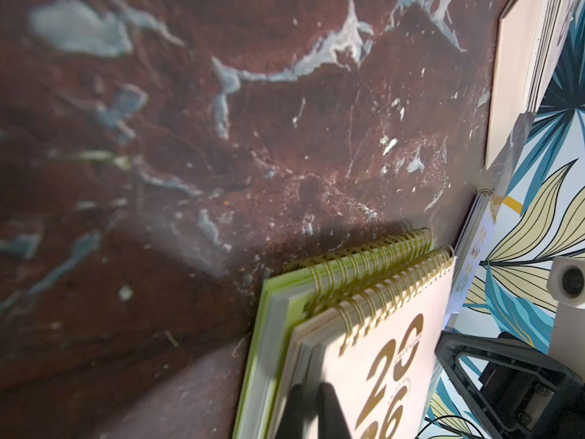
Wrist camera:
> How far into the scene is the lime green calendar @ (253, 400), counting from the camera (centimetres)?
10.5 centimeters
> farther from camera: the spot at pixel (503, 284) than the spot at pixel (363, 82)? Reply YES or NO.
YES
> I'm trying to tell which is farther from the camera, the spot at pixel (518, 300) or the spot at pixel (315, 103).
The spot at pixel (518, 300)
